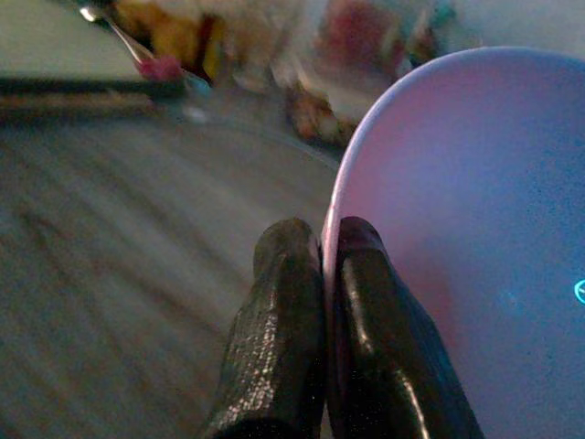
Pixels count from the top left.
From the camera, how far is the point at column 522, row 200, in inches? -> 5.2 inches
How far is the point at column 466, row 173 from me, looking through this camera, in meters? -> 0.127 meters
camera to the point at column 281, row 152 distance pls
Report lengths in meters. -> 0.332 meters
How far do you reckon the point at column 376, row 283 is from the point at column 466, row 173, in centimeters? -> 8.1 centimeters
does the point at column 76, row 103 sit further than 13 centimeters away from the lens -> yes
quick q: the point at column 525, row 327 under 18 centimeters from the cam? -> yes
